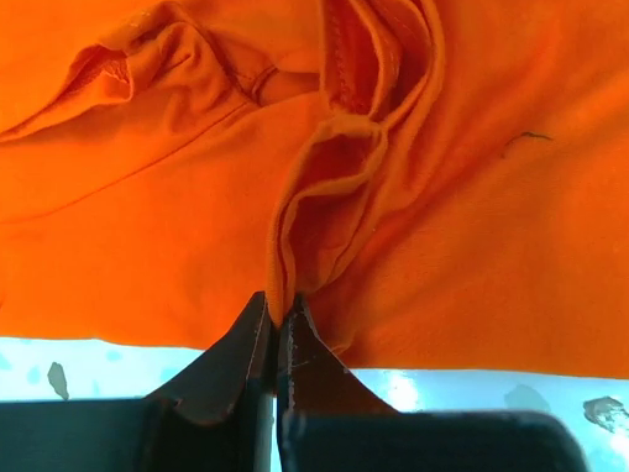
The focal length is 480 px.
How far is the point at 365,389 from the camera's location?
78 mm

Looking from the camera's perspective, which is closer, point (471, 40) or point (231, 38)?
point (471, 40)

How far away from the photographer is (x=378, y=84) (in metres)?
0.151

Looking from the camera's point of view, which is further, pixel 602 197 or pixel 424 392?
pixel 424 392

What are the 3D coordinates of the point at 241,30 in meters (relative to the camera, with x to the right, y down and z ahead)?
(-0.027, -0.077, 0.177)

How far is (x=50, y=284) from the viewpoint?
0.702ft

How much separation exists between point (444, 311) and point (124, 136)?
142mm

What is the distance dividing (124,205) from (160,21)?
7.4cm

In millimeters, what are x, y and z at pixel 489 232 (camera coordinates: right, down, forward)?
(59, -1, 161)

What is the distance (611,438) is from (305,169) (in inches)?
5.73

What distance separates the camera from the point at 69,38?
0.196 m

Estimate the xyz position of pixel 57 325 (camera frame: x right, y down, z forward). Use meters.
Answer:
(-0.117, 0.041, 0.217)

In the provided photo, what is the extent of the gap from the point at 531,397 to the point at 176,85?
0.577 feet

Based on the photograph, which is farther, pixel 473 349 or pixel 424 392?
pixel 424 392

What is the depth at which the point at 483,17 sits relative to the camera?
155 millimetres

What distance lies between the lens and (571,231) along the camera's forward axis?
0.522 feet

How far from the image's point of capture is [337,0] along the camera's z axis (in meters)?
0.161

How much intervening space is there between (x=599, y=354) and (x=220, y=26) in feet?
0.579

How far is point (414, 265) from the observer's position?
0.165 m

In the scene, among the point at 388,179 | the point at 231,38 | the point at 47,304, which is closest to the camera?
the point at 388,179

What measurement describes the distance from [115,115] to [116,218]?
42 millimetres

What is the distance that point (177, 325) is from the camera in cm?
20.2

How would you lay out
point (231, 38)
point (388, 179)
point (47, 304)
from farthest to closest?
point (47, 304), point (231, 38), point (388, 179)
